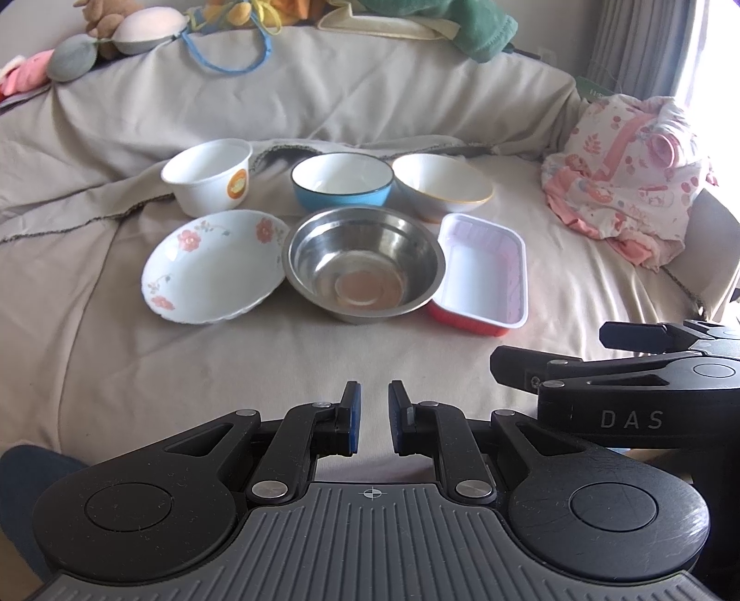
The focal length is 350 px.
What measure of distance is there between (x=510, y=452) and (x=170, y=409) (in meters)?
0.307

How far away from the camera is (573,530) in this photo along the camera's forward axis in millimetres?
43

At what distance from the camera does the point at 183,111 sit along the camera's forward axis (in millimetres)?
522

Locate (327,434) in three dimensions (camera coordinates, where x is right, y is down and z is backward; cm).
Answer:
(-1.3, 3.6, -9.3)

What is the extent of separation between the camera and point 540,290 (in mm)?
427

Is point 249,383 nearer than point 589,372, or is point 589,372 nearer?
point 589,372

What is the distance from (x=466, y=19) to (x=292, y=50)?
1.146ft

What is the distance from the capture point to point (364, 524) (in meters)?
0.051

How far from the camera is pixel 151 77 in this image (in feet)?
1.466

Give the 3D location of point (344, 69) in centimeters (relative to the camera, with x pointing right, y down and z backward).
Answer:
(-5.4, -47.1, -57.1)

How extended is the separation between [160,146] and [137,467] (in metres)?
0.692

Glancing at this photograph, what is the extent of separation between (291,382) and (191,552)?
277 mm

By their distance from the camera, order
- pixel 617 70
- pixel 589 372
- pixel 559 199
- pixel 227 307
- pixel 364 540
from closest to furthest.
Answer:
pixel 364 540 < pixel 589 372 < pixel 227 307 < pixel 559 199 < pixel 617 70

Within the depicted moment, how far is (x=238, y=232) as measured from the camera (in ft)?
1.378

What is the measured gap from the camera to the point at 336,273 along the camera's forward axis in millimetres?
405

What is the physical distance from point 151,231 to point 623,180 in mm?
902

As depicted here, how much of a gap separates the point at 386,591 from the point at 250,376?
29.8cm

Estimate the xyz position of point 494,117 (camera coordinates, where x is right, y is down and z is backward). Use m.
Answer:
(0.298, -0.460, -0.714)

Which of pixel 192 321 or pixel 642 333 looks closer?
pixel 642 333

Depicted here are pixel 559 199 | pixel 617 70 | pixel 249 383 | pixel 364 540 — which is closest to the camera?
pixel 364 540

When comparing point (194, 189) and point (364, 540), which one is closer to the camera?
point (364, 540)

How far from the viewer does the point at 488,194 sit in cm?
45.8

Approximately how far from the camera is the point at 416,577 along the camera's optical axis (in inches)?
1.55
